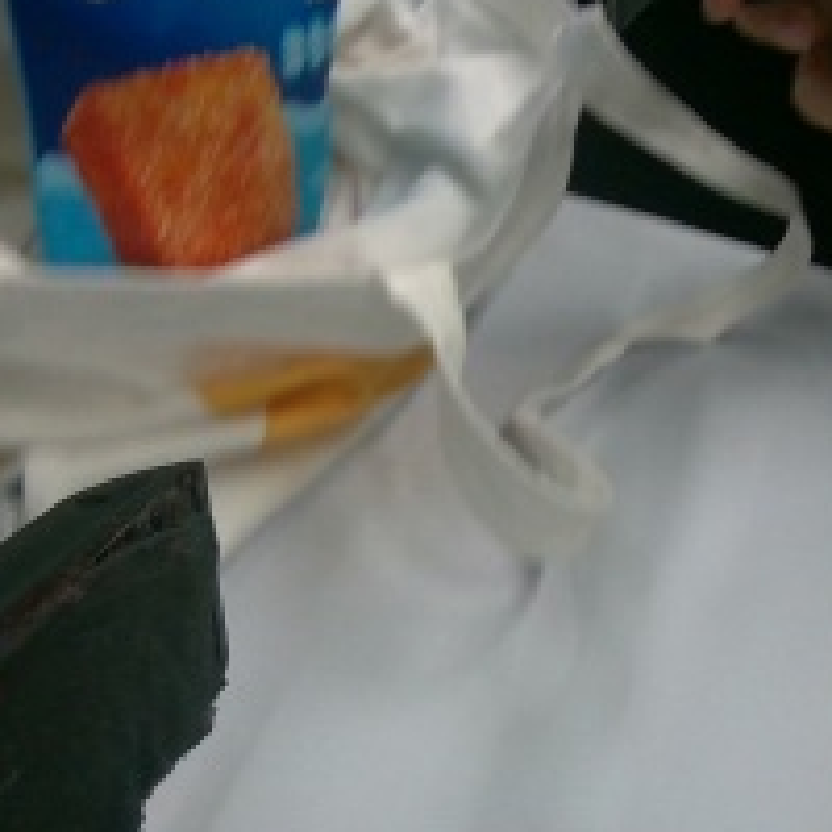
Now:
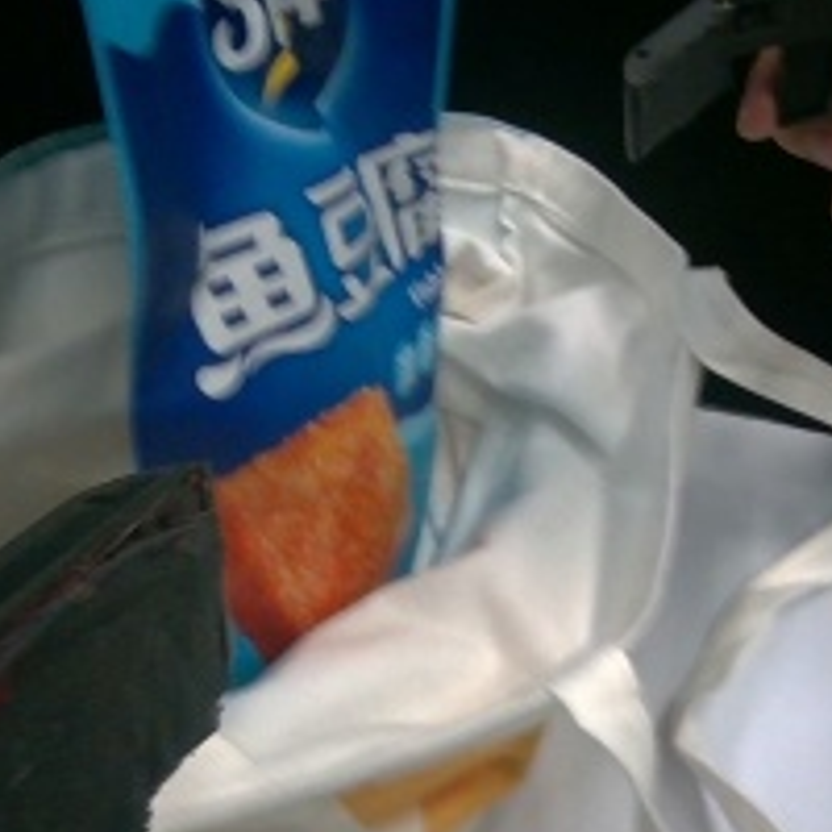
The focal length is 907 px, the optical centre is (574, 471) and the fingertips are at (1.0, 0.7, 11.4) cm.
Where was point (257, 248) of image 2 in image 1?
out of view
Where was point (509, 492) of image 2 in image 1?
[394, 212]
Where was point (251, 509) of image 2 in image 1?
[131, 131]
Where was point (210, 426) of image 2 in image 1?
[82, 20]
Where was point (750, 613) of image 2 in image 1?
[610, 345]
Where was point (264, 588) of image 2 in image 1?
[141, 214]
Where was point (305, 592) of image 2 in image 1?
[184, 235]
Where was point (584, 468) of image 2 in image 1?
[465, 202]
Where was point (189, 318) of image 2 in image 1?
out of view
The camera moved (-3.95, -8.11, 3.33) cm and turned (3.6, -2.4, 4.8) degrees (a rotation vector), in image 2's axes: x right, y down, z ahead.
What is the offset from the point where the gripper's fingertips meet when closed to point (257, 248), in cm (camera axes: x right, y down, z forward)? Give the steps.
Match in image 1: out of view, so can't triangulate
Depth: about 21.4 cm
Right of the camera = (x - centre x) * depth / focal length = (257 - 574) * 21.4 / 907 = -7.5 cm
Down from the camera = (y - centre y) * depth / focal length = (248 - 471) * 21.4 / 907 = -5.3 cm
Offset = (right, down, depth) - fingertips = (-7.5, -5.3, 21.4) - (1.0, 0.7, 11.4) = (-8.5, -6.0, 10.0) cm
Is that point where the fingertips would close? no
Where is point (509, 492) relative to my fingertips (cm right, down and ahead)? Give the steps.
Match in image 1: (394, 212)
Lens distortion: small
With the camera's turn undone = (394, 212) rotated by (-3.6, 2.4, -4.8) degrees = (417, 288)
Disparity in y = 288 - 492 = -204 px
Pixels from centre = 288 - 471 = -183 px
Depth = (focal length * move down - pixels from centre * move ahead) / disparity = (907 * (-8.11) - (-183) * 3.33) / (-204) = (-7355.77 - (-609.39)) / (-204) = -6746.38 / (-204) = 33.1 cm
Right of the camera = (x - centre x) * depth / focal length = (509 - 574) * 33.1 / 907 = -2.4 cm
Down from the camera = (y - centre y) * depth / focal length = (492 - 471) * 33.1 / 907 = 0.8 cm
Offset = (right, down, depth) - fingertips = (-2.4, 0.8, 33.1) - (1.0, 0.7, 11.4) = (-3.4, 0.1, 21.7) cm
Is that point where the fingertips would close? no
